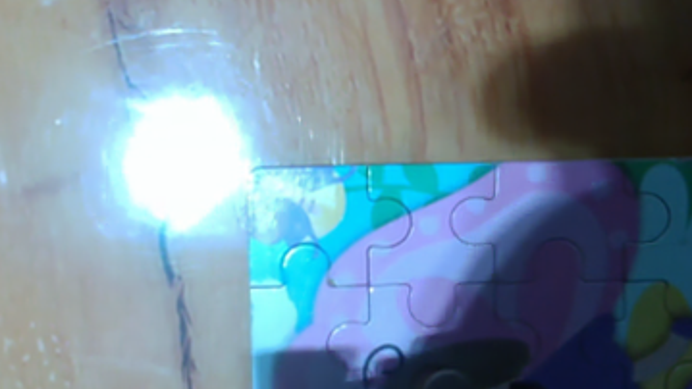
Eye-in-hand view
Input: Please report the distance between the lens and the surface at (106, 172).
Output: around 217mm
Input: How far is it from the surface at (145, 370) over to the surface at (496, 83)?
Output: around 114mm
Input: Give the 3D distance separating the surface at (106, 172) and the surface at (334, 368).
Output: around 76mm
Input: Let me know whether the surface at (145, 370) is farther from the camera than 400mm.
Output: no
